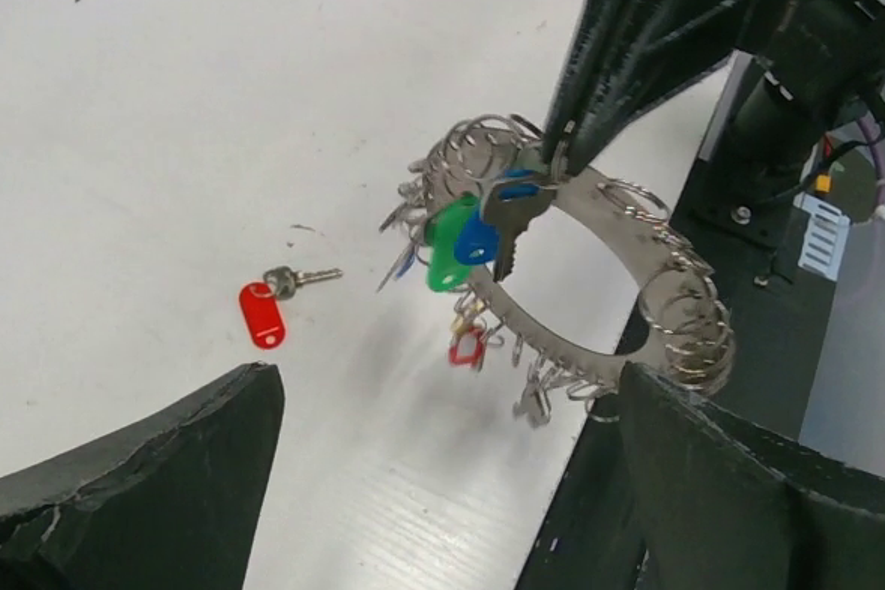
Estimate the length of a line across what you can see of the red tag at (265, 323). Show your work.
True span ~ 4.8 cm
Edge pixels: (251, 283), (274, 348)
Span in the image = sqrt((274 - 251)**2 + (348 - 283)**2) = 69 px
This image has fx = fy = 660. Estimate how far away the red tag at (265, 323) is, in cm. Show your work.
Depth = focal length * true span / span in the image = 660 * 4.8 / 69 = 45.9 cm
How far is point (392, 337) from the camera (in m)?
0.434
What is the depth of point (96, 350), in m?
0.414
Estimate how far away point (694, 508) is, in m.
0.103
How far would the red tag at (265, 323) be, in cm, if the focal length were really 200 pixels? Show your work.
Depth = focal length * true span / span in the image = 200 * 4.8 / 69 = 13.9 cm
